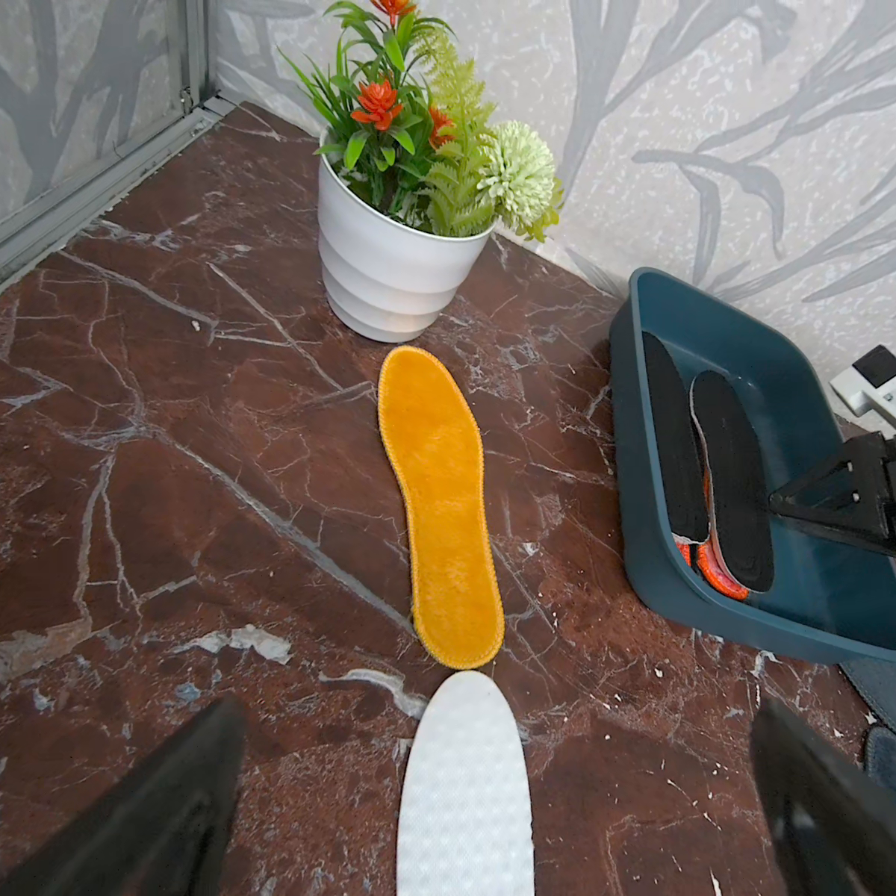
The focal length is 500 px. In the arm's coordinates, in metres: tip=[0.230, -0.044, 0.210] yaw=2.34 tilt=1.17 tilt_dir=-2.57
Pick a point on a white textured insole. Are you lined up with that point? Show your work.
White textured insole: at (467, 819)
Going straight down, the gripper lands at: (321, 807)
Error right in the picture ≈ 0.073 m
Error up in the picture ≈ -0.002 m
Picture right, in the arm's axes = (cos(yaw), sin(yaw)) = (cos(2.34), sin(2.34)) = (-0.696, 0.718)
Picture up, in the arm's axes = (-sin(yaw), cos(yaw)) = (-0.718, -0.696)
Move = error right × picture right + error up × picture up = 0.073 × (-0.696, 0.718) + (-0.002) × (-0.718, -0.696) = (-0.049, 0.054) m
Goal = tip + move = (0.230, -0.044) + (-0.049, 0.054) = (0.181, 0.010) m
Distance to move = √((-0.049)² + 0.054²) = 0.073 m
Lined up (within 0.02 m)? 0.073 ≥ 0.02, so no
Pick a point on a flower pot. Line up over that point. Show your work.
Flower pot: at (396, 272)
Going straight down, the gripper lands at: (321, 807)
Error right in the picture ≈ -0.022 m (measured parallel to the ground, though from here the point appears right of the landing spot)
Error up in the picture ≈ 0.280 m
Picture right, in the arm's axes = (cos(yaw), sin(yaw)) = (cos(2.34), sin(2.34)) = (-0.696, 0.718)
Picture up, in the arm's axes = (-sin(yaw), cos(yaw)) = (-0.718, -0.696)
Move = error right × picture right + error up × picture up = -0.022 × (-0.696, 0.718) + 0.280 × (-0.718, -0.696) = (-0.186, -0.211) m
Goal = tip + move = (0.230, -0.044) + (-0.186, -0.211) = (0.044, -0.255) m
Distance to move = √((-0.186)² + (-0.211)²) = 0.281 m
Lined up before the move (within 0.02 m)? 0.281 ≥ 0.02, so no
